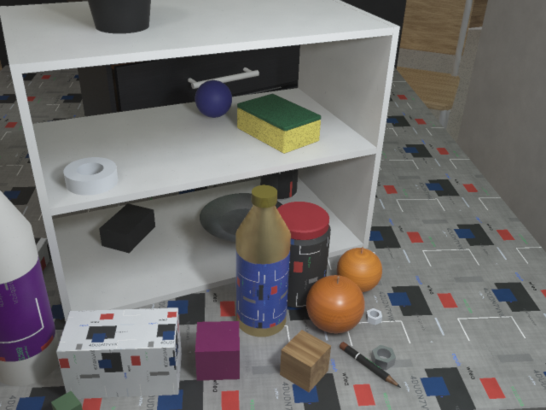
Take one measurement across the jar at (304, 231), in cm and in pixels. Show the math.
Real span ≈ 11.5 cm
Edges: (302, 201), (310, 287)
Span in pixels = √((310 − 302)² + (287 − 201)²) = 86 px
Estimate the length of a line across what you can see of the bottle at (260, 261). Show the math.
Real span ≈ 6.3 cm
Edges: (236, 261), (288, 261)
Span in pixels = 288 − 236 = 52 px
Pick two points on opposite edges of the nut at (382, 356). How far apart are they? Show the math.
Real span ≈ 2.9 cm
Edges: (371, 353), (394, 361)
Span in pixels = √((394 − 371)² + (361 − 353)²) = 24 px
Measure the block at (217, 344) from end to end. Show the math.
Real span ≈ 6.7 cm
Edges: (217, 321), (217, 379)
Span in pixels = 379 − 321 = 58 px
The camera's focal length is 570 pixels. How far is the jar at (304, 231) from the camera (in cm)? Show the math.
Depth = focal length × real span / span in pixels = 570 × 11.5 / 86 = 76.2 cm
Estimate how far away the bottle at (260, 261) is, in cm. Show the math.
Depth = focal length × real span / span in pixels = 570 × 6.3 / 52 = 69.1 cm
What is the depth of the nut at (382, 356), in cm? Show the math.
Depth = focal length × real span / span in pixels = 570 × 2.9 / 24 = 68.9 cm
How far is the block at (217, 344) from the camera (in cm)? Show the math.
Depth = focal length × real span / span in pixels = 570 × 6.7 / 58 = 65.8 cm
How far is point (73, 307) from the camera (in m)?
0.76
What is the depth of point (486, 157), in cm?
205.8
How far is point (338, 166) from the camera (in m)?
0.93
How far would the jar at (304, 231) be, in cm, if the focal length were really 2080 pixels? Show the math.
Depth = focal length × real span / span in pixels = 2080 × 11.5 / 86 = 278.1 cm
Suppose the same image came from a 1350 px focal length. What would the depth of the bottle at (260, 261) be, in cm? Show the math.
Depth = focal length × real span / span in pixels = 1350 × 6.3 / 52 = 163.6 cm
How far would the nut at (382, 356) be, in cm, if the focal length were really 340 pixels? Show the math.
Depth = focal length × real span / span in pixels = 340 × 2.9 / 24 = 41.1 cm
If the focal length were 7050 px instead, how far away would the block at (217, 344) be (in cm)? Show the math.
Depth = focal length × real span / span in pixels = 7050 × 6.7 / 58 = 814.4 cm
